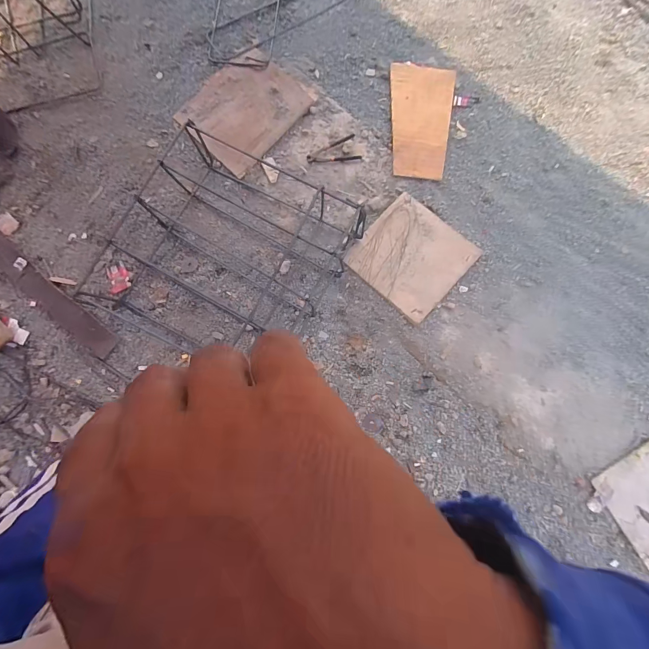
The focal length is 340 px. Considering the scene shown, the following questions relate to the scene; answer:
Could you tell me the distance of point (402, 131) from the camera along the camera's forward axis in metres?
1.43

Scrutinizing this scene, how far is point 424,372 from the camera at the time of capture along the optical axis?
51.96 inches

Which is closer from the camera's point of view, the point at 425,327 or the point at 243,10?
the point at 425,327

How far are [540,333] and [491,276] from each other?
0.964ft

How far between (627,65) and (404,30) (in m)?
0.92

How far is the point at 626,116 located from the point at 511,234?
0.68 metres

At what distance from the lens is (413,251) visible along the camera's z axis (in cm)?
135.8

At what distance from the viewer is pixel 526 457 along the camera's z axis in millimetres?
1296

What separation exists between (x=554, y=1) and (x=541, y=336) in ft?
4.67

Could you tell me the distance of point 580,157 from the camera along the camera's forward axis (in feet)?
4.53

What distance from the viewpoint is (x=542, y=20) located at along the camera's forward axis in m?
1.45

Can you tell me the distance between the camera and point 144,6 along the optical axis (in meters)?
1.55

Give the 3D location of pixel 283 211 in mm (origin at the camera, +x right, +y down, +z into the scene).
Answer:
(-167, -467, 1412)

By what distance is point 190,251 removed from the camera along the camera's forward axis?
138.4 cm

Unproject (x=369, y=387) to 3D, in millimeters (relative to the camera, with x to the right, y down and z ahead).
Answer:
(170, 241, 1304)

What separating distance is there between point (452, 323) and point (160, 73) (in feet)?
5.45

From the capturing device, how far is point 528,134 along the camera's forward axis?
4.597ft

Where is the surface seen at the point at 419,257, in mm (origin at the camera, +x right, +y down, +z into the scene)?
(377, -266, 1356)

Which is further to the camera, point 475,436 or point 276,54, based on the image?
point 276,54

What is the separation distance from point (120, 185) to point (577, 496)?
2.17m
